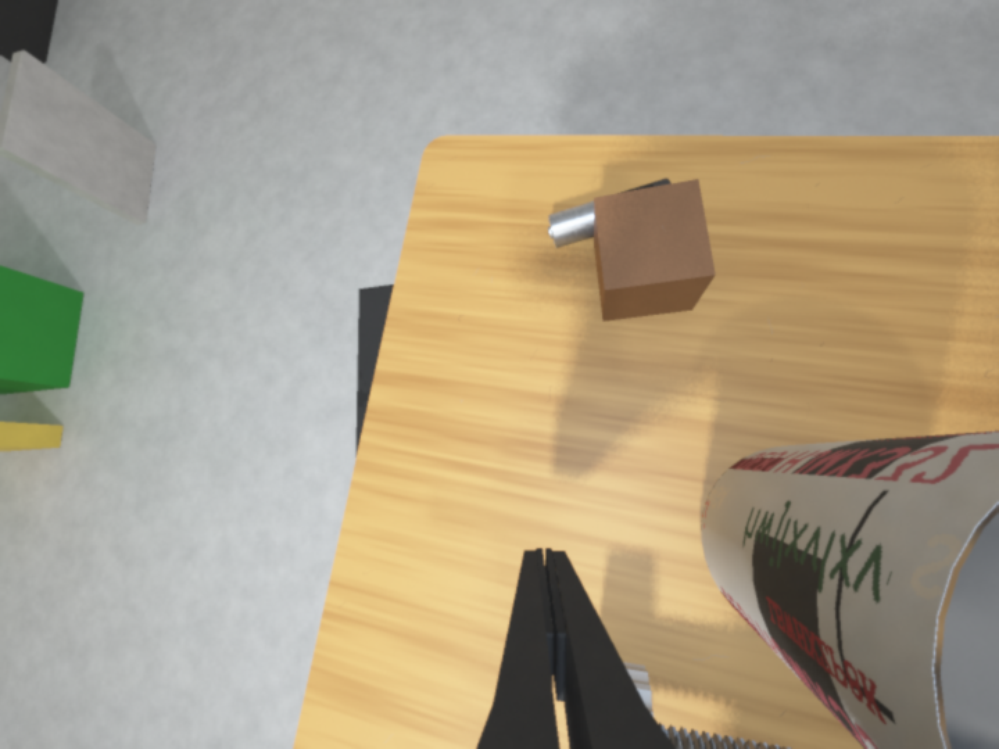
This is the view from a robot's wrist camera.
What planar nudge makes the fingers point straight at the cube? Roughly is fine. 4 centimetres right, 10 centimetres up
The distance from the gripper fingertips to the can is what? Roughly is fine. 9 centimetres
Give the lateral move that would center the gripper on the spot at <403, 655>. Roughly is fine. 5 centimetres left
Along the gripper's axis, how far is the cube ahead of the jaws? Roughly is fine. 3 centimetres
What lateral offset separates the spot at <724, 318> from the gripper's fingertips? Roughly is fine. 7 centimetres right
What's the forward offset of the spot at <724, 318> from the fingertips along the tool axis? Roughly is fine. 6 centimetres
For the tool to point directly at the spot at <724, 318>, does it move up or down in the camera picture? up
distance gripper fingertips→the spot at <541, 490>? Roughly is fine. 5 centimetres
